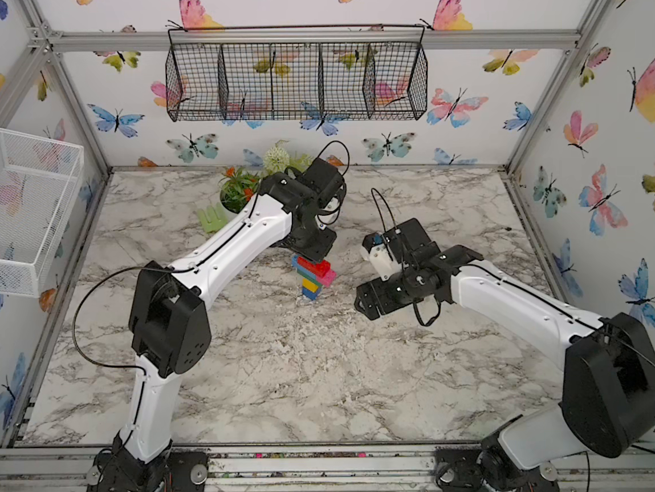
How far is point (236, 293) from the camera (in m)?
0.985
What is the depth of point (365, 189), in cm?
119.7
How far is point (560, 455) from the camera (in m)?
0.551
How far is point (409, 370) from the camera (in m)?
0.875
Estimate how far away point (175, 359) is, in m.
0.514
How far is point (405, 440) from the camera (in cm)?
79.7
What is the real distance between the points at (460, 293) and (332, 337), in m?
0.383
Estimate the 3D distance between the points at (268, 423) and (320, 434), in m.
0.100
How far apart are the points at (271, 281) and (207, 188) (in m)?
0.345
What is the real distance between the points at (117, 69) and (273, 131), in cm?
42.0
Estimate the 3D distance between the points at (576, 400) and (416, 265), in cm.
27.4
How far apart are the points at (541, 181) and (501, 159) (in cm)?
14.4
